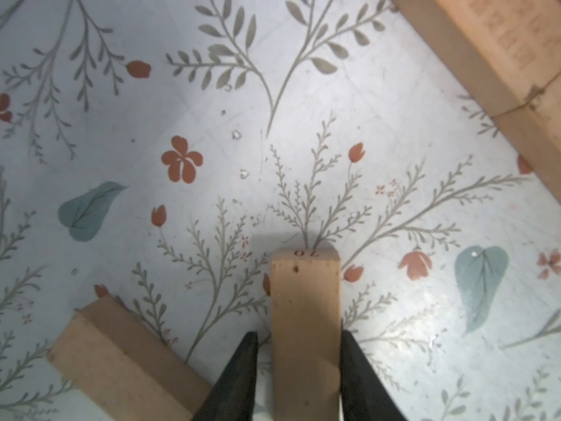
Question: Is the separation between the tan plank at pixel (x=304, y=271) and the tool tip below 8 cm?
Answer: Yes.

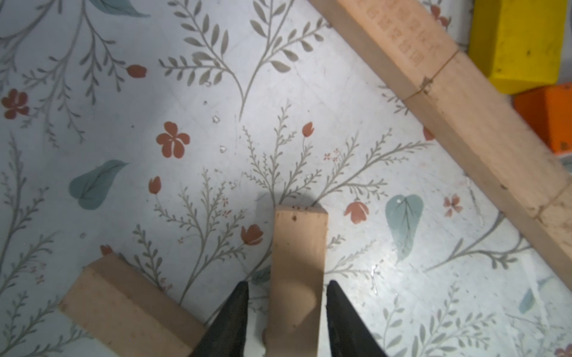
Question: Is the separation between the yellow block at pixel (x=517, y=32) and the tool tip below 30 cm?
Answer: Yes.

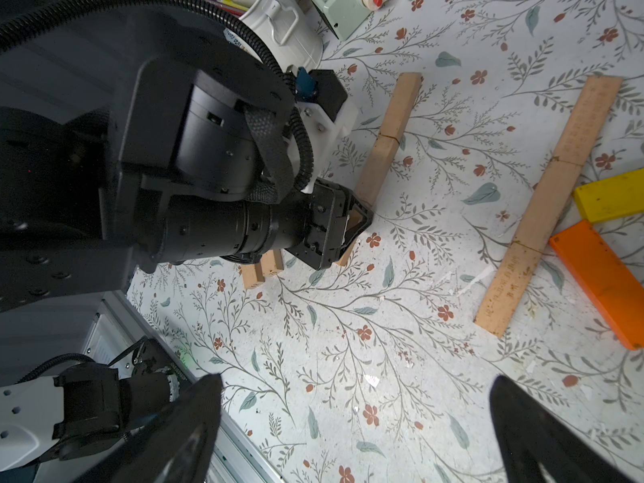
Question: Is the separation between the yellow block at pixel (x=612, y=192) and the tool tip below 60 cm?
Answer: Yes.

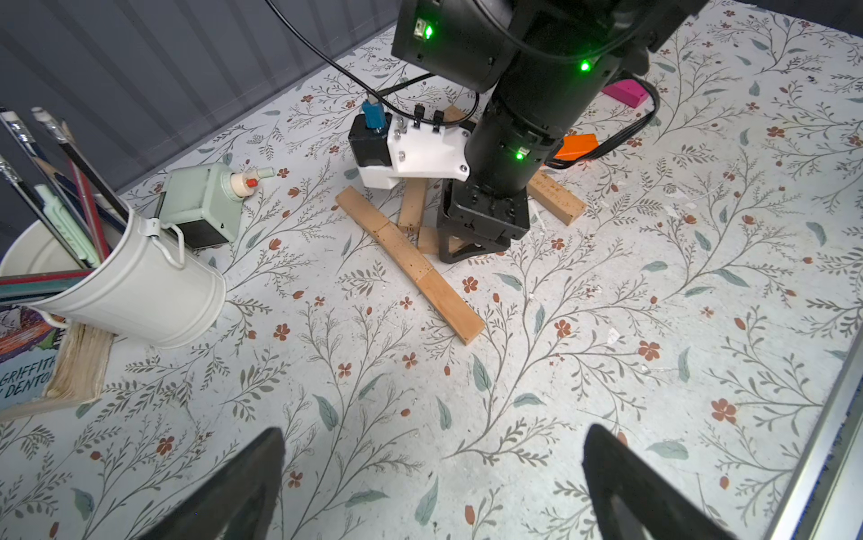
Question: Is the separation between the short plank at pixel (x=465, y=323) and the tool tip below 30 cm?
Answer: Yes.

